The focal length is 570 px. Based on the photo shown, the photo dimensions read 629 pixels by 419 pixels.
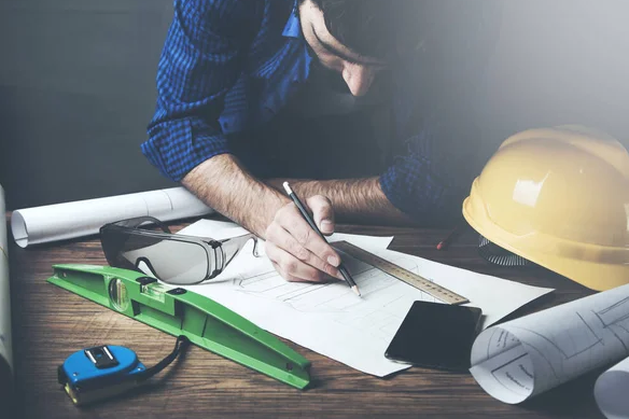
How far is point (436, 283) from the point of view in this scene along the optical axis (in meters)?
0.86

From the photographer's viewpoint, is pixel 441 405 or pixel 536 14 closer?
pixel 441 405

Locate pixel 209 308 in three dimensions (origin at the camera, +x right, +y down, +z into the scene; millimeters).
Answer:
(-119, 113, 643)

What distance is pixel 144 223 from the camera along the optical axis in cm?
110

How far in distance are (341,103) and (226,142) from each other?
33 centimetres

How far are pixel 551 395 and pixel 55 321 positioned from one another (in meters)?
0.59

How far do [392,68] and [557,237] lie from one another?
2.28 ft

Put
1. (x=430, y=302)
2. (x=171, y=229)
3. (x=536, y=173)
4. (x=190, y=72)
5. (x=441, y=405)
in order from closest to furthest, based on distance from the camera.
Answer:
(x=441, y=405)
(x=430, y=302)
(x=536, y=173)
(x=171, y=229)
(x=190, y=72)

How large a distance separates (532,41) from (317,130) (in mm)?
584

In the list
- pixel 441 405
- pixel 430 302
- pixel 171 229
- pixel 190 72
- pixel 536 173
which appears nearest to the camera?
pixel 441 405

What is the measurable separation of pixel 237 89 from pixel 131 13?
384 millimetres

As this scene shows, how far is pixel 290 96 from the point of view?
1481mm

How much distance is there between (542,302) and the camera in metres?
0.81

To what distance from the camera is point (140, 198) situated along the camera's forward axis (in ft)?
3.78

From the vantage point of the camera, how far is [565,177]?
88cm

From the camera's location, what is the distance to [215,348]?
65cm

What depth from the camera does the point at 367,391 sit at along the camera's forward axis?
58cm

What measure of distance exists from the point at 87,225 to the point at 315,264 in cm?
49

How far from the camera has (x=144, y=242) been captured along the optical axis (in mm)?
915

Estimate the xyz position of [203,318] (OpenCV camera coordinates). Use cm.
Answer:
(-13, 13, 66)

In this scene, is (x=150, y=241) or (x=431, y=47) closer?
(x=150, y=241)

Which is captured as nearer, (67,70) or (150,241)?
(150,241)

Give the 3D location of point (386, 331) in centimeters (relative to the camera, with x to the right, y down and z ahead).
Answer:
(9, 15, 70)
